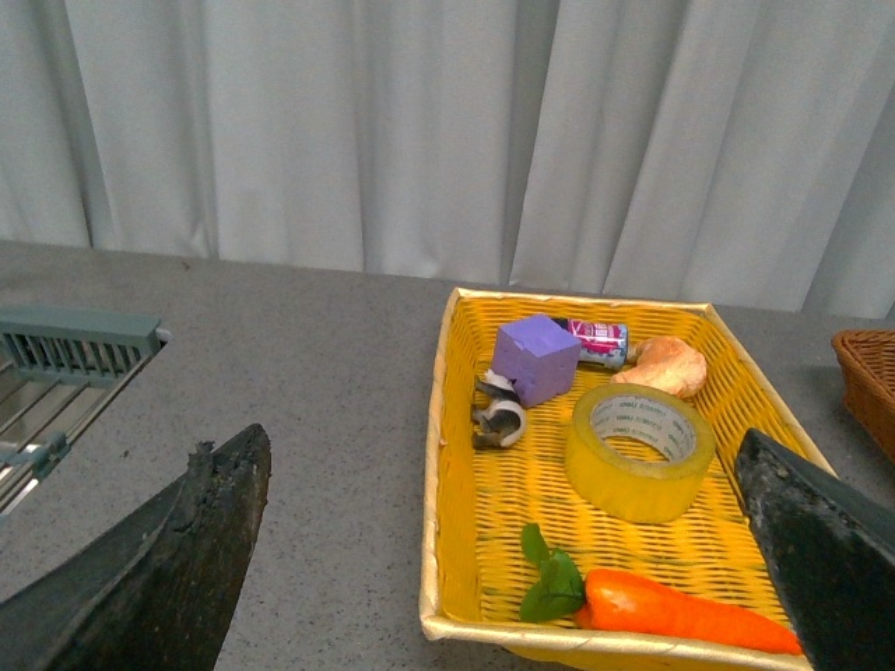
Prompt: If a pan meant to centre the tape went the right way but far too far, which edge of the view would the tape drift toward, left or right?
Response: Left

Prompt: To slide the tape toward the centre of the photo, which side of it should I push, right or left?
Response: Right

